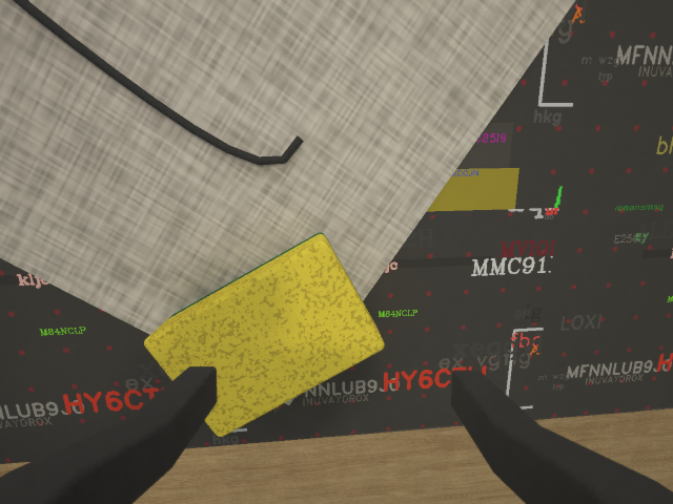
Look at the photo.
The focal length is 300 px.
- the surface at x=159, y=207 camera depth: 174 millimetres
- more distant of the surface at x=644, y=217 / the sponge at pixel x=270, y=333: the surface at x=644, y=217
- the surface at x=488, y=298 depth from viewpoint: 204 millimetres
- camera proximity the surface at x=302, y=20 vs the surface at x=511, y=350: the surface at x=302, y=20
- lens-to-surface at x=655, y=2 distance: 173 millimetres
